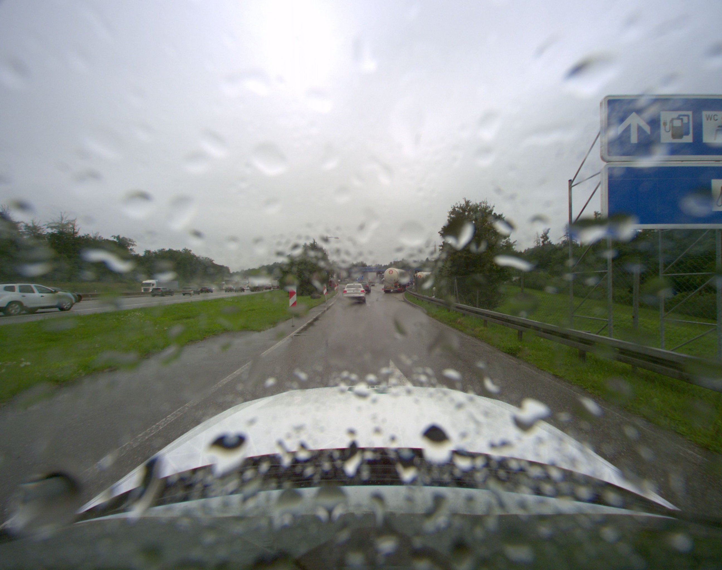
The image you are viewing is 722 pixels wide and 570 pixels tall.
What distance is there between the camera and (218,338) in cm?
777

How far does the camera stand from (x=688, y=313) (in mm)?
36713

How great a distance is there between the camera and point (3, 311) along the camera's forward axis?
12327 mm

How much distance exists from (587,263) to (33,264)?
4387 inches

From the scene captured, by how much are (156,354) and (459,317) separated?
31.4ft

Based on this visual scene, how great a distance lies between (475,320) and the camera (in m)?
9.73

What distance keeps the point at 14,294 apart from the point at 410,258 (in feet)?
104

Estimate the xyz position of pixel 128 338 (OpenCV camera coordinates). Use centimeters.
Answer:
(-669, 153, 760)

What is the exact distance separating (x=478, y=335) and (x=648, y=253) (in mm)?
90103

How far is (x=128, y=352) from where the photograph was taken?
5719 mm

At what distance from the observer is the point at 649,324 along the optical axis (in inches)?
1293

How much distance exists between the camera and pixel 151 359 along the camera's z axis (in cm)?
605

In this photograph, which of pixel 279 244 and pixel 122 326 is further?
pixel 122 326

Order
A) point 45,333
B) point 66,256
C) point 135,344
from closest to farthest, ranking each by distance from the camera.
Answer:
point 135,344
point 45,333
point 66,256

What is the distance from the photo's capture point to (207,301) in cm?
2332

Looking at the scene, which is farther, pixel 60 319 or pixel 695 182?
pixel 60 319

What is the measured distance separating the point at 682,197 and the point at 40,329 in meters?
17.1

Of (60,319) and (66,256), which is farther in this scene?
(66,256)

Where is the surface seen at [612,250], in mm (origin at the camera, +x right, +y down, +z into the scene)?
(64150, -8330, 70358)

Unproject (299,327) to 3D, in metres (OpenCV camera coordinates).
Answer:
(-2.39, 1.57, 9.72)

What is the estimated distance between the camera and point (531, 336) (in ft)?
22.8

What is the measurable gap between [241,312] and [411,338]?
31.8 ft

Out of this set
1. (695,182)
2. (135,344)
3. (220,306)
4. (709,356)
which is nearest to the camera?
(695,182)
